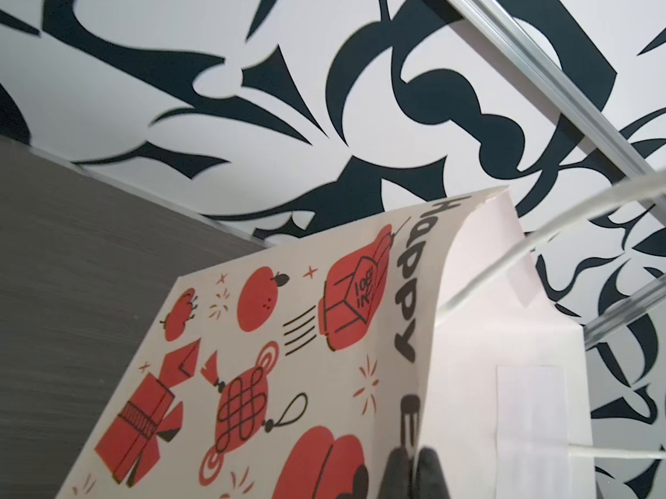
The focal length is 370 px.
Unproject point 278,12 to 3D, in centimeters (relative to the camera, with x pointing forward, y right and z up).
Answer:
(41.7, -5.2, 23.4)

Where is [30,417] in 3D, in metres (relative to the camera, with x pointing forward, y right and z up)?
(0.345, -0.235, -0.128)

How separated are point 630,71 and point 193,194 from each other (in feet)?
1.996

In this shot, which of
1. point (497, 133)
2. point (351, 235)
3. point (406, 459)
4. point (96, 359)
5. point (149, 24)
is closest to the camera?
point (406, 459)

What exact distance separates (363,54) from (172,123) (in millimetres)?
247

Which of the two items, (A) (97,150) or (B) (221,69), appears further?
(A) (97,150)

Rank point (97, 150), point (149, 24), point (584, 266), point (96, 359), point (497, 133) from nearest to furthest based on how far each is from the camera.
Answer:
1. point (96, 359)
2. point (149, 24)
3. point (497, 133)
4. point (97, 150)
5. point (584, 266)

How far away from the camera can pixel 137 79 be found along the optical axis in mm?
473

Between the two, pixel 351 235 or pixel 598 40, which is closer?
pixel 351 235

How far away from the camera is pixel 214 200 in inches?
22.63

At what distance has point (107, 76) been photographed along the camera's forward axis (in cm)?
47.2

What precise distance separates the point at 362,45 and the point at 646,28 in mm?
344

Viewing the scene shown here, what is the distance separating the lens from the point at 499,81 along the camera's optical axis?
0.441 m

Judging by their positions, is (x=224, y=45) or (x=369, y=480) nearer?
(x=369, y=480)

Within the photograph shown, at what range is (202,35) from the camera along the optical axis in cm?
43.8

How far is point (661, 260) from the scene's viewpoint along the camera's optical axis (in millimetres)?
634

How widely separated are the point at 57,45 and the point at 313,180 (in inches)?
11.42

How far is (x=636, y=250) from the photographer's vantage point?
2.038 feet

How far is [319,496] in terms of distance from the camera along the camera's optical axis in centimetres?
10.6

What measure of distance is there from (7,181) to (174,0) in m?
0.248

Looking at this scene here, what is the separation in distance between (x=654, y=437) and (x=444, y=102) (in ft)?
2.419

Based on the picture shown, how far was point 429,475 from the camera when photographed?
0.077m

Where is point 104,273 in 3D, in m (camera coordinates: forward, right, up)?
(0.447, -0.235, -0.026)
